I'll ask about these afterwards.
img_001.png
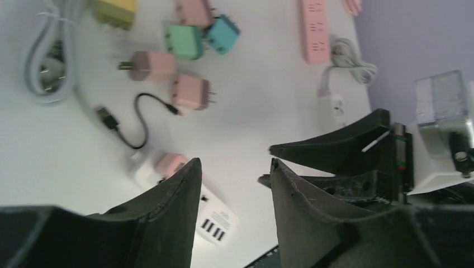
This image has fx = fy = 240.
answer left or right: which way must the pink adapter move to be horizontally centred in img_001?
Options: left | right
right
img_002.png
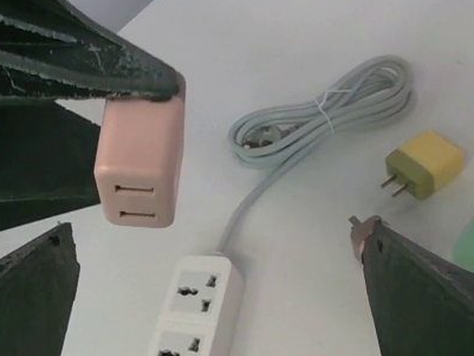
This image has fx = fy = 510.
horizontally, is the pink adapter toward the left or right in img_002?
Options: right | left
left
